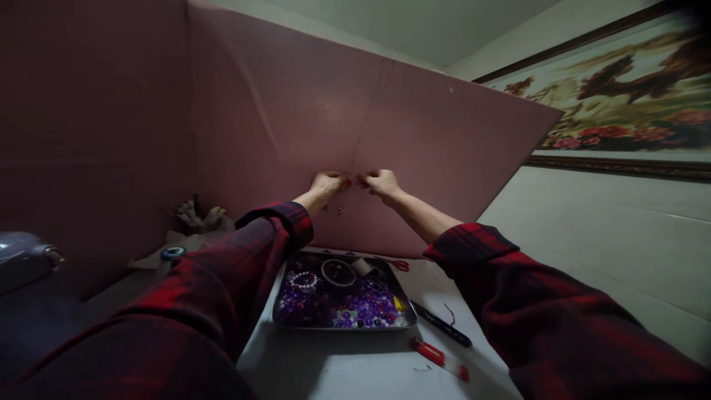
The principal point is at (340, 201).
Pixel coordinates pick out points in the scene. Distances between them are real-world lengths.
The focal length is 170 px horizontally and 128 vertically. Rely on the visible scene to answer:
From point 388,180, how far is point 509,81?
200.3 centimetres

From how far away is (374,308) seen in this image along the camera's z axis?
348 mm

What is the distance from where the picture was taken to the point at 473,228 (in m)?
0.222

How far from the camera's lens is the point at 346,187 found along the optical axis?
43.7 cm

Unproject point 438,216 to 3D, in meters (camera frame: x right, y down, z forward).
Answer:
(0.143, 0.030, 0.254)

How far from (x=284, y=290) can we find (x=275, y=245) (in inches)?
9.19

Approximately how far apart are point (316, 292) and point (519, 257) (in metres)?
0.333

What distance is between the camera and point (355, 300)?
0.356 m

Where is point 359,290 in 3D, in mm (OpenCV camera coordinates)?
(40, 263, 381)

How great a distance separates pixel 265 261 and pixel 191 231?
38.9cm

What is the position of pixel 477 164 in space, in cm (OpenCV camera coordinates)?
(33.6, -11.9, 43.0)

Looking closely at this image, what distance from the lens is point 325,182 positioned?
1.074 ft

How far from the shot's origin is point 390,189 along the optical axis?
0.315 m

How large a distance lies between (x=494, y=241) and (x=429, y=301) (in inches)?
13.02

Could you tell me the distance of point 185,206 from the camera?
406 millimetres

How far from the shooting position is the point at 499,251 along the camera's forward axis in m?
0.191

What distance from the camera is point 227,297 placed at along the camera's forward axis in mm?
137

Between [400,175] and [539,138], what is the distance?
35.3cm
